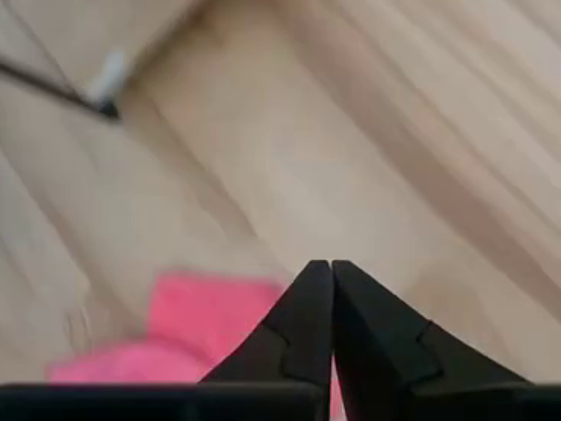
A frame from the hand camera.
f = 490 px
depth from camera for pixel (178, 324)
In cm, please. 38.3 centimetres
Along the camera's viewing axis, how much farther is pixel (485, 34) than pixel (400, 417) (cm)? 29.4 centimetres
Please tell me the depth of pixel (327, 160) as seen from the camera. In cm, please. 37.7 centimetres
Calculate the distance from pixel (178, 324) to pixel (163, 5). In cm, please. 24.7 centimetres
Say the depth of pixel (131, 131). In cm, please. 42.3 centimetres
